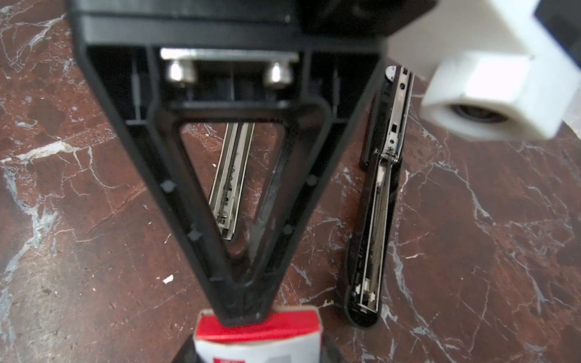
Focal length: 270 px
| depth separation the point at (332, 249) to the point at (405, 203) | 4.5 cm |
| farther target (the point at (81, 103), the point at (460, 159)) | the point at (460, 159) |
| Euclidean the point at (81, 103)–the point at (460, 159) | 39.1 cm |
